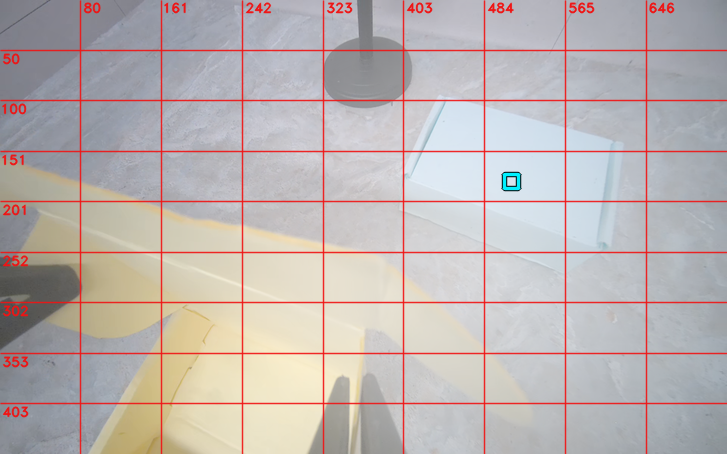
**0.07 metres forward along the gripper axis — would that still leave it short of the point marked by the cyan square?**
Yes.

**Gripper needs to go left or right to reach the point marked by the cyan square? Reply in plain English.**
The answer is right.

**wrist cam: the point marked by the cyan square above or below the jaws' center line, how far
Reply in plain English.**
Should be 0.04 metres up.

